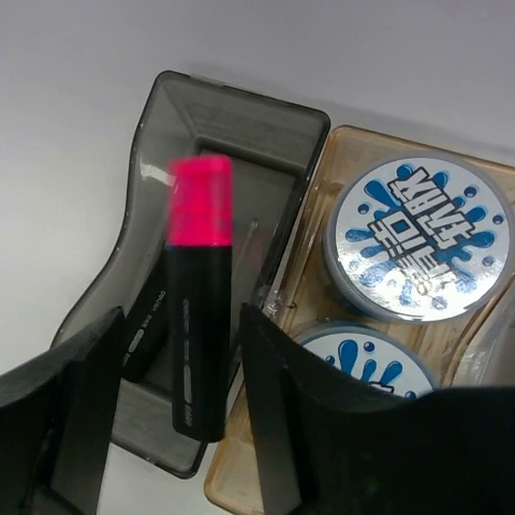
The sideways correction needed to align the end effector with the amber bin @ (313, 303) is 5.7cm right.
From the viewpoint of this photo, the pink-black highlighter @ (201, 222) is 13.9cm away.
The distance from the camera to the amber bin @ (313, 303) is 18.7cm.
